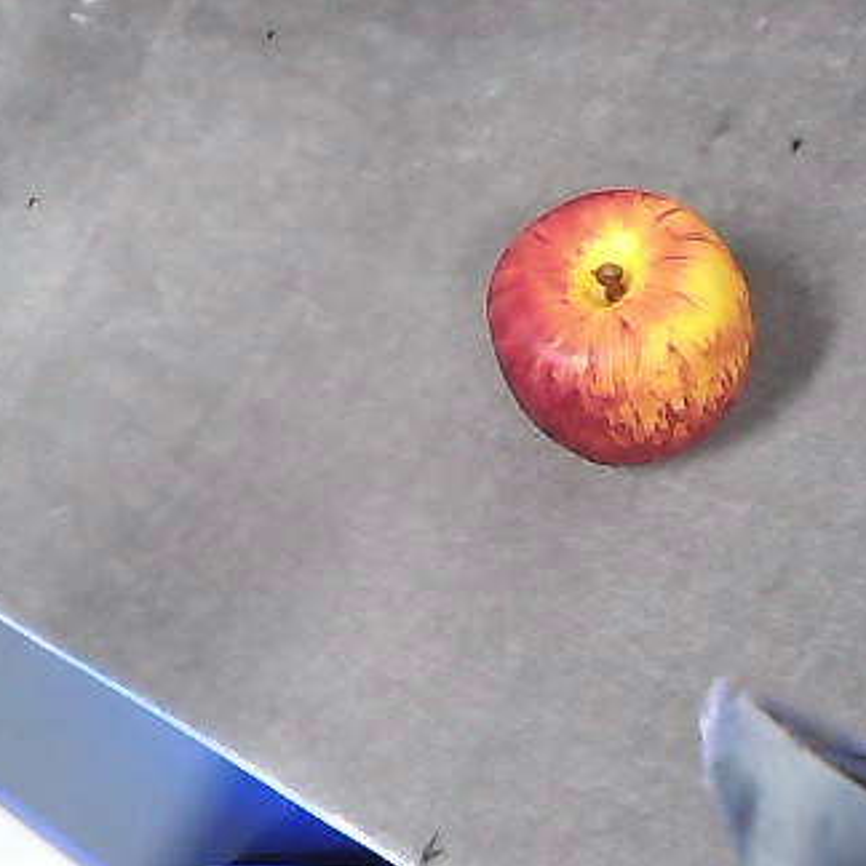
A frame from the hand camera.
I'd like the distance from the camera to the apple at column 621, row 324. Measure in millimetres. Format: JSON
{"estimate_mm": 312}
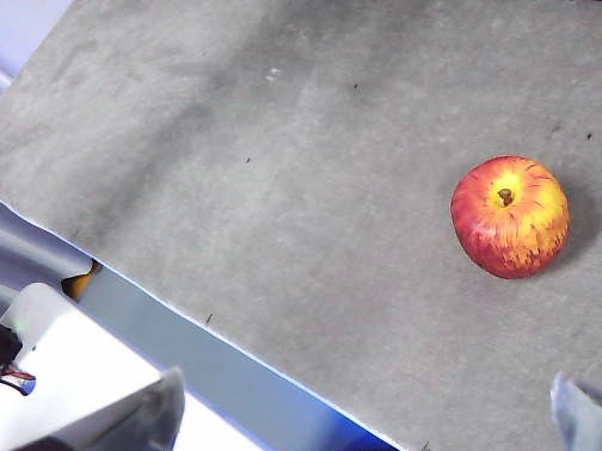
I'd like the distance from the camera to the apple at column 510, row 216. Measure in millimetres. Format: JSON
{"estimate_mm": 314}
